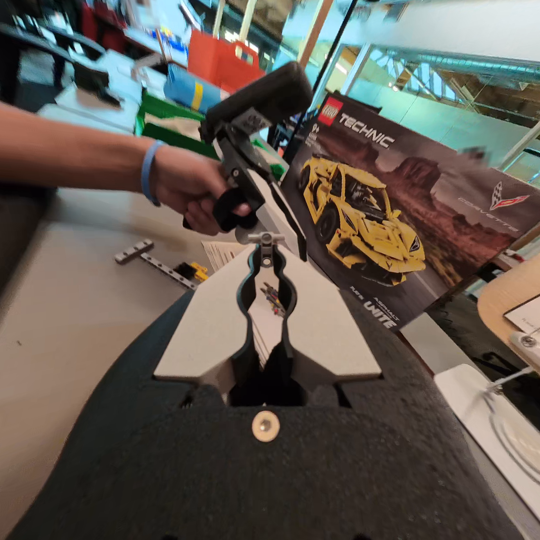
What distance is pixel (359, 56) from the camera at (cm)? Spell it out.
Four hundred seventy-six centimetres
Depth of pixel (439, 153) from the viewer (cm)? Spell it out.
Thirty-one centimetres
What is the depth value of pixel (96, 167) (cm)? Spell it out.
Twenty-six centimetres
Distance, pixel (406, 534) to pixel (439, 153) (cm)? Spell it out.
Forty centimetres
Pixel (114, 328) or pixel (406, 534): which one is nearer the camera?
Pixel (406, 534)
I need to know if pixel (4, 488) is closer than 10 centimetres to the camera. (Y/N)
N
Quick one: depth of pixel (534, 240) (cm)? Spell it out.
Two hundred forty-seven centimetres
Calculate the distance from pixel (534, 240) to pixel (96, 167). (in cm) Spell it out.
Three hundred eighty centimetres
